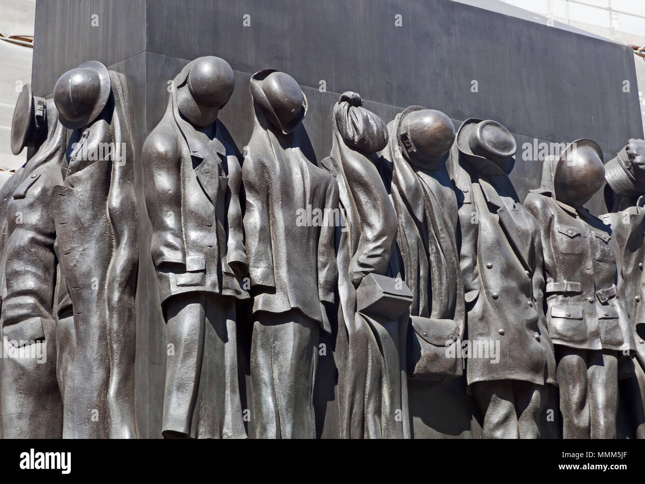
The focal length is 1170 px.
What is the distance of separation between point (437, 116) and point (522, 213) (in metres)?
1.32

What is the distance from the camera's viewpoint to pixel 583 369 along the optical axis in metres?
10.9

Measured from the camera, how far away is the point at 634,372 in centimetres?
1133

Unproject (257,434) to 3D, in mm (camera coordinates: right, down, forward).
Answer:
(-508, 1500, 9125)

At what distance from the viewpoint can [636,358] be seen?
11396mm

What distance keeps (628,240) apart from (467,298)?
2.20 m

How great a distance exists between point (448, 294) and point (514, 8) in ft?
13.7

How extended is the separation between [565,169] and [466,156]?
1.11 meters

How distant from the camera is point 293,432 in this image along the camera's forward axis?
9.13 metres

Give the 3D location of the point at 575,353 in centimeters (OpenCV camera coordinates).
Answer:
(236, 103, 1090)

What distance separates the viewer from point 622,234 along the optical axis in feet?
38.7

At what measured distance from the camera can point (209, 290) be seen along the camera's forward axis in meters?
8.86

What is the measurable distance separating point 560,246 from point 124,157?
14.0ft

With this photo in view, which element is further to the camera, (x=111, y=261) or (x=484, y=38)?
(x=484, y=38)

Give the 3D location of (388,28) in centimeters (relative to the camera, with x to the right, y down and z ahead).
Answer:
(63, -205, 1125)

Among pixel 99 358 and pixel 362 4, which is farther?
pixel 362 4

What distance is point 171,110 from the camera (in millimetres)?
9509

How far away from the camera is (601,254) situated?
37.0ft

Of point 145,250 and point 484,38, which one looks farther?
point 484,38

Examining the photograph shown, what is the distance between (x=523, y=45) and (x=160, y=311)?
5.24 metres

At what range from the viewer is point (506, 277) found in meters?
10.6
